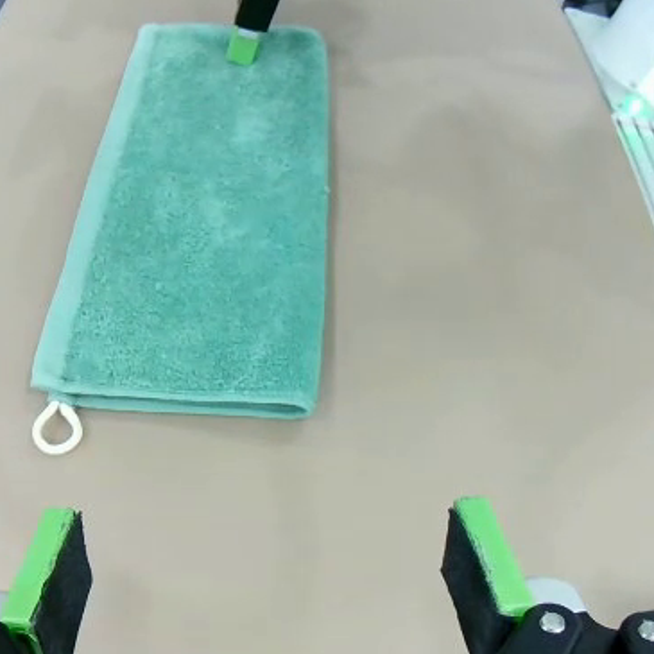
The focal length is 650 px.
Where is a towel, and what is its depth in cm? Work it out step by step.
Pixel: (205, 230)
Edge pixels: (79, 213), (326, 224)
Size in pixels = sqrt((326 - 79)^2 + (224 - 213)^2) = 247 px
Real size ≈ 17.2 cm
Distance from the camera = focal length * real size / size in pixels = 650 * 17.2 / 247 = 45.3 cm
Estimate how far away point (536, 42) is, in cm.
57.4
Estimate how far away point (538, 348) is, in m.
0.412
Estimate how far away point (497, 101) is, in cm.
52.3
